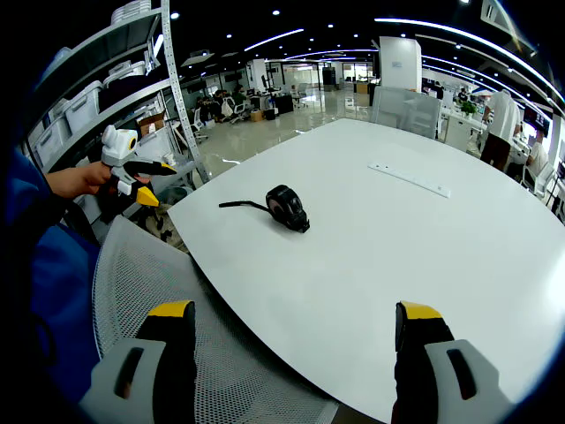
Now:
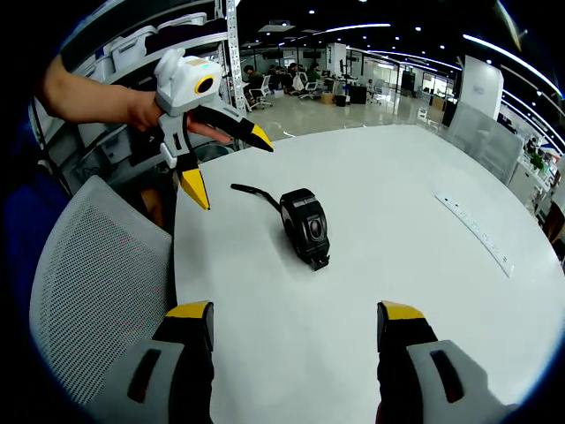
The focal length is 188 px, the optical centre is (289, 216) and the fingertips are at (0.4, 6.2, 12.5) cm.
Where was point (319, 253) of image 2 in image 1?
[301, 220]
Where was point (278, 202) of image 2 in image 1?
[263, 202]
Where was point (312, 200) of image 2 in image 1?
[287, 189]
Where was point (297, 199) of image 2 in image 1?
[278, 191]
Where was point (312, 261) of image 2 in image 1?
[299, 229]
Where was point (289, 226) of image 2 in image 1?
[278, 211]
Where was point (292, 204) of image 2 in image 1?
[277, 194]
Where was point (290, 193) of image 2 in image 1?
[272, 190]
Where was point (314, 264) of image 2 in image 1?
[301, 230]
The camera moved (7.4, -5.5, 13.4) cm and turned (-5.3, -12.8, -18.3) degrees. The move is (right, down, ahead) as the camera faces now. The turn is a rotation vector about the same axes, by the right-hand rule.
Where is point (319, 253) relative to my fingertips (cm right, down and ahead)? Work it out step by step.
Same point in image 1: (301, 220)
Lens distortion: small
Without the rotation = (301, 220) rotated by (5.3, 12.8, 18.3) degrees = (345, 213)
Shift in y = 213 − 253 = -40 px
Pixels from centre = 213 − 216 = -3 px
Depth = (focal length × move down − pixels from centre × move ahead) ÷ shift = (188 × (-5.5) − (-3) × 13.4) ÷ (-40) = (-1034 − (-40.2)) ÷ (-40) = -993.8 ÷ (-40) = 24.8 cm
Right of the camera ≈ 4.0 cm
Down from the camera ≈ 5.1 cm
From the fingertips = (right, down, depth) − fingertips = (4.0, 5.1, 24.8) − (0.4, 6.2, 12.5) = (3.6, -1.1, 12.3) cm
Between the fingers? no
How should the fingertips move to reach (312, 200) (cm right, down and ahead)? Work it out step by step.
Same point in image 1: (287, 189)
Lens distortion: small
Without the rotation = (287, 189) rotated by (5.3, 12.8, 18.3) degrees = (341, 178)
Shift in x = 341 − 312 = 29 px
Pixels from centre = 341 − 289 = 52 px
Depth = (focal length × move right − pixels from centre × move ahead) ÷ shift = (188 × 7.4 − 52 × 13.4) ÷ 29 = (1391.2 − 696.8) ÷ 29 = 694.4 ÷ 29 = 23.9 cm
Right of the camera = (x − centre x) × depth ÷ focal length = (312 − 289) × 23.9 ÷ 188 = 2.9 cm
Down from the camera = (y − centre y) × depth ÷ focal length = (200 − 216) × 23.9 ÷ 188 = -2.0 cm
From the fingertips = (right, down, depth) − fingertips = (2.9, -2.0, 23.9) − (0.4, 6.2, 12.5) = (2.5, -8.2, 11.4) cm
Between the fingers? no
